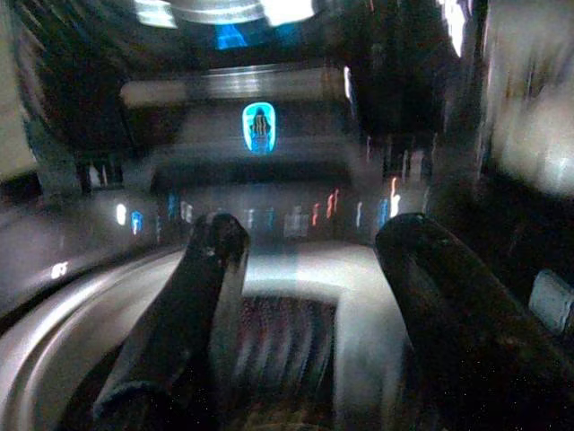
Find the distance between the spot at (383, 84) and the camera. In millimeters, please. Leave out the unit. 349
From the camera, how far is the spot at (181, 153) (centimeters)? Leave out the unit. 40.8
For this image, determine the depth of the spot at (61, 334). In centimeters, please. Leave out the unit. 37.7
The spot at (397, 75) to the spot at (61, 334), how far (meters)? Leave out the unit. 0.427
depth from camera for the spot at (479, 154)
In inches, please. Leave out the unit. 14.3
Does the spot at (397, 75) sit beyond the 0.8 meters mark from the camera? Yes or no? no
